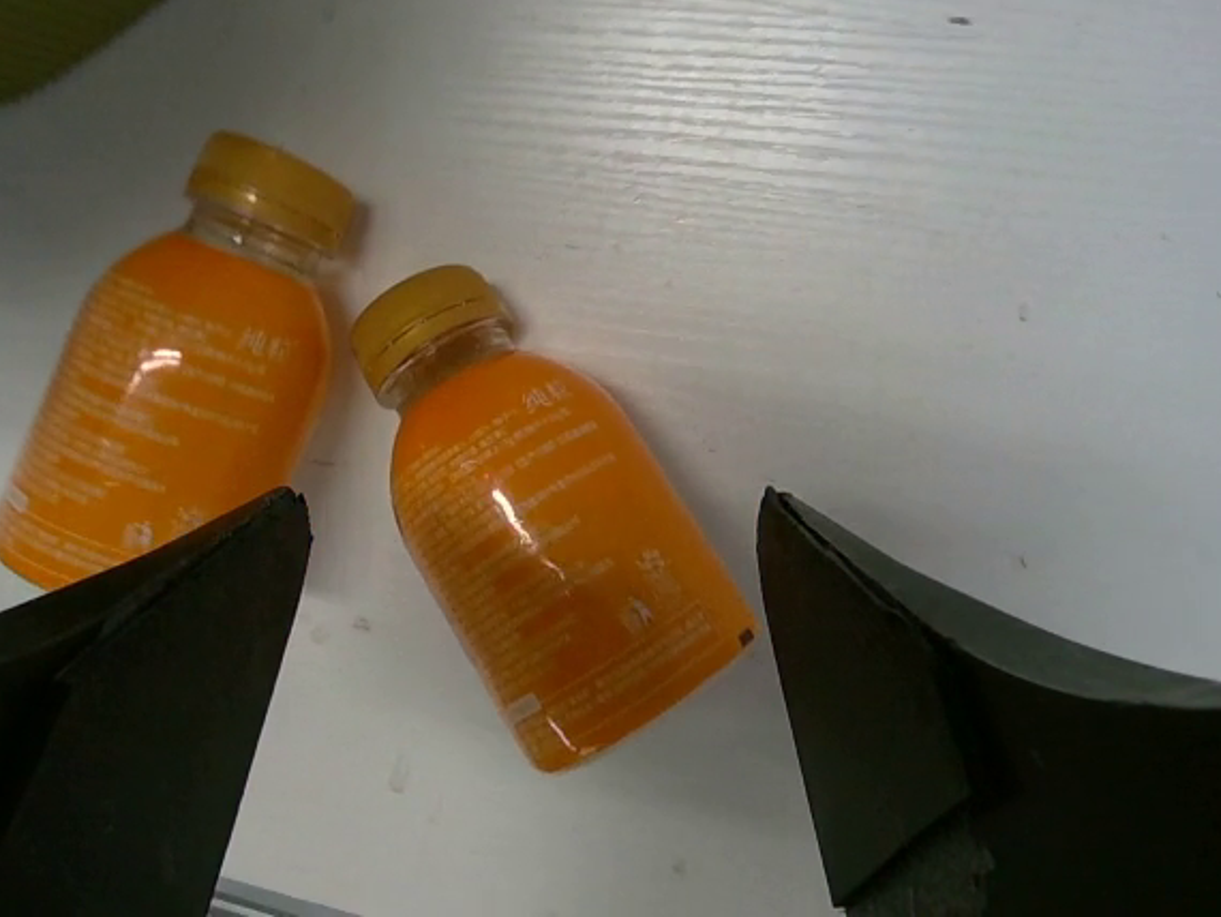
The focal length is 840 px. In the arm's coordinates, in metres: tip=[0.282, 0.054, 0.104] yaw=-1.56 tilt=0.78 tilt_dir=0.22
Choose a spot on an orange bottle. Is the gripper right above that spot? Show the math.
Orange bottle: pixel (592, 605)
Going straight down, the gripper lands at: (566, 473)
Gap right in the image ≈ 0.008 m
Gap up in the image ≈ -0.025 m
Image right, in the arm's axes = (cos(yaw), sin(yaw)) = (cos(-1.56), sin(-1.56)) = (0.011, -1.000)
Image up, in the arm's axes = (-sin(yaw), cos(yaw)) = (1.000, 0.011)
Move = gap right * image right + gap up * image up = 0.008 * (0.011, -1.000) + (-0.025) * (1.000, 0.011) = (-0.025, -0.008) m
Target = tip + move = (0.282, 0.054) + (-0.025, -0.008) = (0.257, 0.046) m
Length of the move = sqrt((-0.025)^2 + (-0.008)^2) = 0.026 m
Lined up (within 0.02 m)? 0.026 >= 0.02, so no
